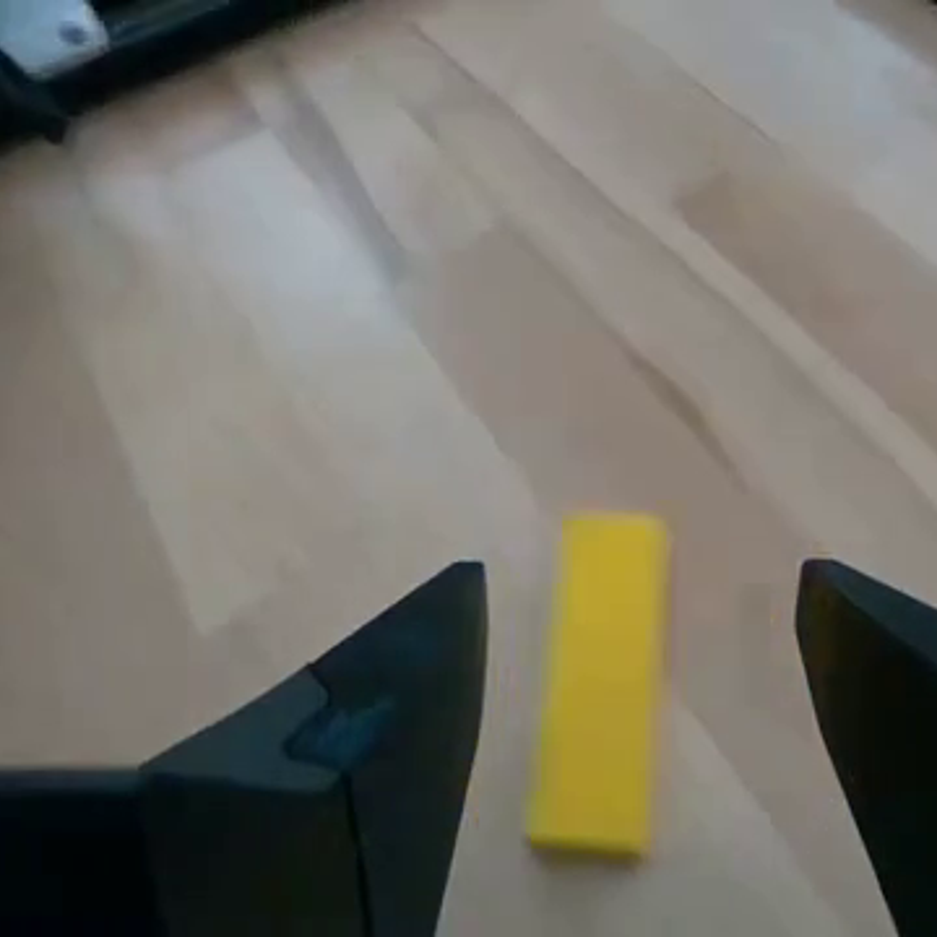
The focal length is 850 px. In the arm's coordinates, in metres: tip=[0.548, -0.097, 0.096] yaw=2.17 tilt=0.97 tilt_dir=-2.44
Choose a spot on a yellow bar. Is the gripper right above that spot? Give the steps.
Yellow bar: at (589, 808)
Where the gripper would land: (667, 795)
Gap right in the picture ≈ -0.016 m
Gap up in the picture ≈ -0.006 m
Picture right, in the arm's axes = (cos(yaw), sin(yaw)) = (cos(2.17), sin(2.17)) = (-0.564, 0.826)
Picture up, in the arm's axes = (-sin(yaw), cos(yaw)) = (-0.826, -0.564)
Move = gap right × picture right + gap up × picture up = -0.016 × (-0.564, 0.826) + (-0.006) × (-0.826, -0.564) = (0.014, -0.010) m
New position = tip + move = (0.548, -0.097) + (0.014, -0.010) = (0.562, -0.107) m
Length of the move = √(0.014² + (-0.010)²) = 0.017 m
Lined up (within 0.02 m)? 0.017 < 0.02, so yes
